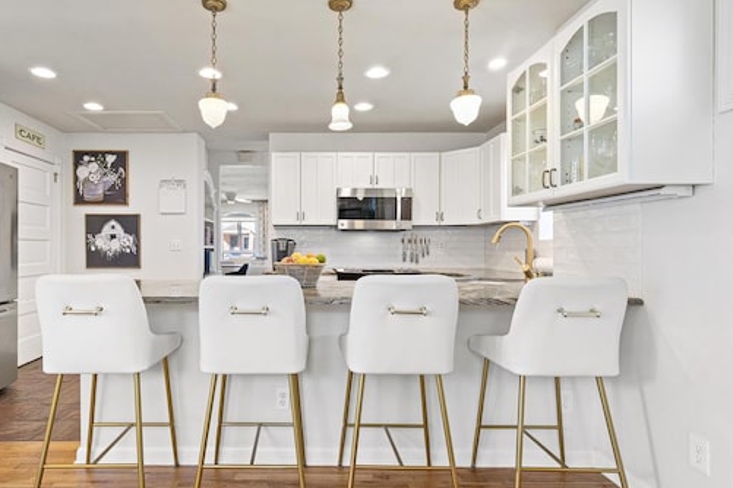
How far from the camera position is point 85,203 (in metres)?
4.99

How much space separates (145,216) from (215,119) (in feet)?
10.8

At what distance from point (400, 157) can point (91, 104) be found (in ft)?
9.79

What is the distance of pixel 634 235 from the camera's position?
2.17 meters

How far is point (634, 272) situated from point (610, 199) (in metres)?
0.35

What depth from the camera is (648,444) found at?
208 cm

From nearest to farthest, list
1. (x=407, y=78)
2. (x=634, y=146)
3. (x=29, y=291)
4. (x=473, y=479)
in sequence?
(x=634, y=146) → (x=473, y=479) → (x=407, y=78) → (x=29, y=291)

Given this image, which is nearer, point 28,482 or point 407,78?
point 28,482

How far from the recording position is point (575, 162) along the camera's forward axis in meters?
2.17

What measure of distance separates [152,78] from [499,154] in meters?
3.01

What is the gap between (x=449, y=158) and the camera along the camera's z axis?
4.97 meters

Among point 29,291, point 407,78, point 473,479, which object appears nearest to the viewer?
point 473,479

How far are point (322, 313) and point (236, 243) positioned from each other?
24.9ft

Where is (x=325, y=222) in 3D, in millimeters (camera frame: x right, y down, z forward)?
(-448, -223, 4925)

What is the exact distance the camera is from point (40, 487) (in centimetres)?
193

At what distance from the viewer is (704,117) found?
1.83 meters

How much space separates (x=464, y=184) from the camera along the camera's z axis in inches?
192

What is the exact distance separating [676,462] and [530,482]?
606 millimetres

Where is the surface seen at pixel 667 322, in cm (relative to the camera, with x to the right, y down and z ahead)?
(122, 32, 199)

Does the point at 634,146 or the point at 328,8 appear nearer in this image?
the point at 634,146

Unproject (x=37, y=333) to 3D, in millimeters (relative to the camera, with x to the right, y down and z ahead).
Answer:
(-3295, 900, 4406)

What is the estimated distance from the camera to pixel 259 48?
117 inches

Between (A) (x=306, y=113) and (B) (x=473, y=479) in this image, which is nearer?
(B) (x=473, y=479)
